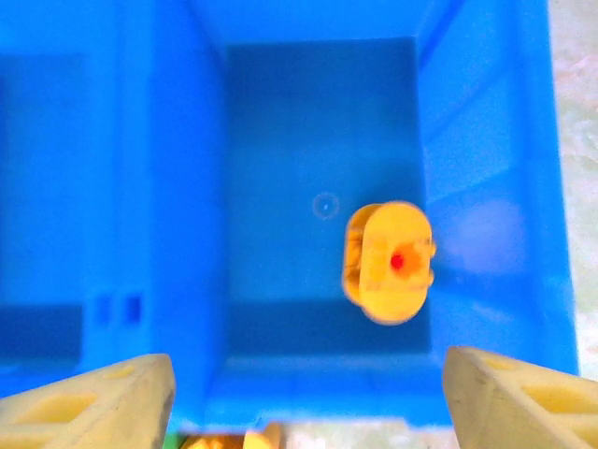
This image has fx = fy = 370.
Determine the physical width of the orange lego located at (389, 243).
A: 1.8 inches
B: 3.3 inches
A
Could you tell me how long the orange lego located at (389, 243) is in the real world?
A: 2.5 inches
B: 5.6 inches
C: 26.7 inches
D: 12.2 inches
A
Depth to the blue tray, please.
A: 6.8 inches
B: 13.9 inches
A
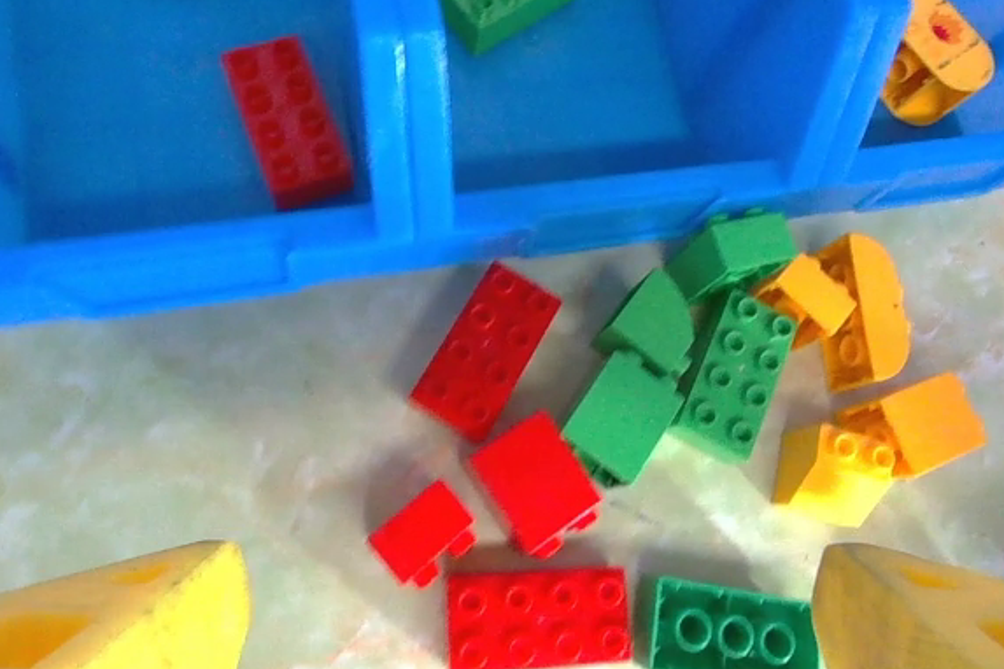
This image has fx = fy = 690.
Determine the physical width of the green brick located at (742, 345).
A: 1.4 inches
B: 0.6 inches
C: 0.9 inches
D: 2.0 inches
A
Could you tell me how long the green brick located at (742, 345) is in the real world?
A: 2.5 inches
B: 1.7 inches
A
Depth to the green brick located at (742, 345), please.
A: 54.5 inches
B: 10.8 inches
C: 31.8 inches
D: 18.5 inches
B
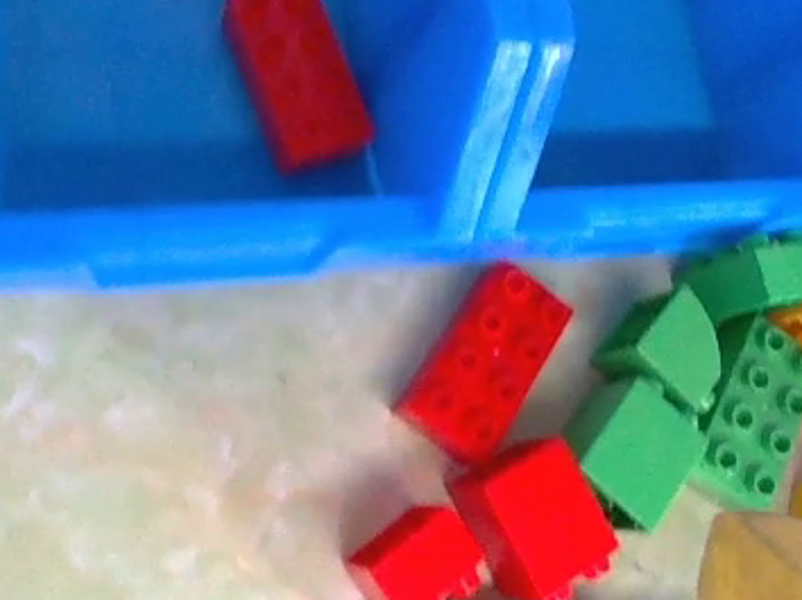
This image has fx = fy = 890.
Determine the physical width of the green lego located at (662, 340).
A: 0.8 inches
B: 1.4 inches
B
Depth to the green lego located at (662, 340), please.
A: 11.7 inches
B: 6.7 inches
A
